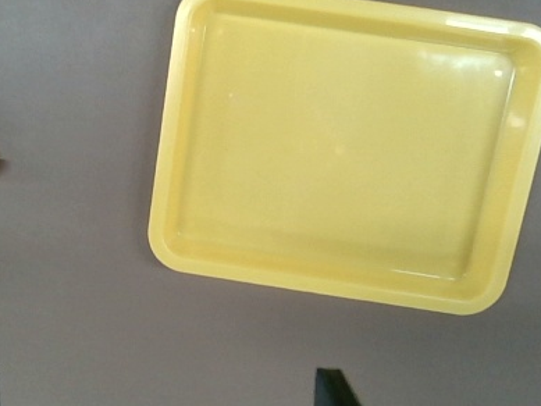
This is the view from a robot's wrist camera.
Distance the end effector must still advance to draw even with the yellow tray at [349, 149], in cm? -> 34.3
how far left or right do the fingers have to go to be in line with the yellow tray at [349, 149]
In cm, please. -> 15.5 to the right
